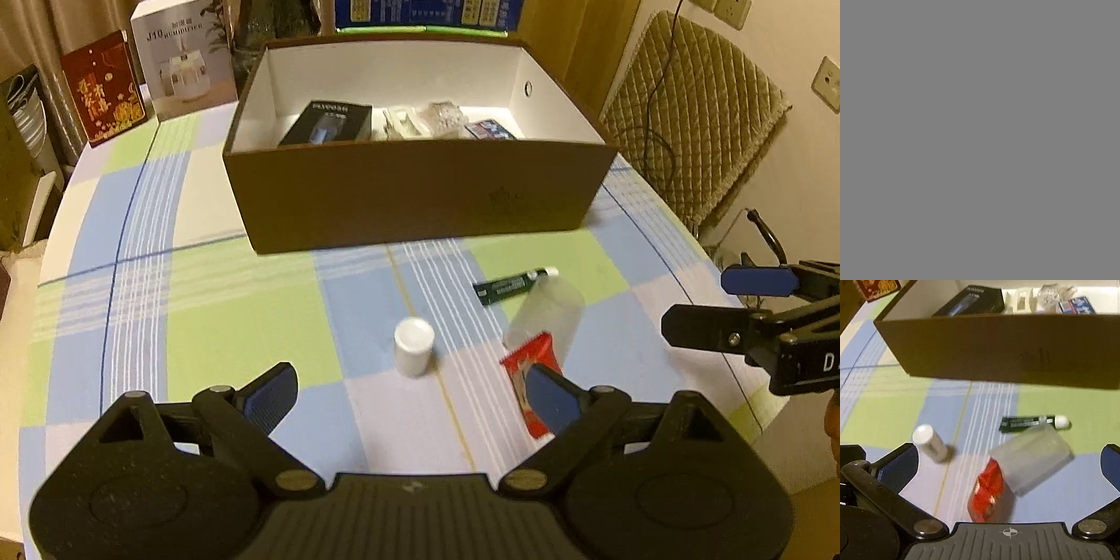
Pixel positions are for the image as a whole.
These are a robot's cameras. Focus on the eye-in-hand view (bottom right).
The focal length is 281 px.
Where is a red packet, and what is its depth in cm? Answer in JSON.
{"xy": [988, 491], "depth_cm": 25.3}
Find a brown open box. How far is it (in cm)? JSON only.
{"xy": [1010, 356], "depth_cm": 34.8}
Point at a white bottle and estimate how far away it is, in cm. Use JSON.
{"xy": [932, 444], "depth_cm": 30.6}
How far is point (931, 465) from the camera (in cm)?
33.1
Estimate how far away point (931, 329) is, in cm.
34.9
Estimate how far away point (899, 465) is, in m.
0.10
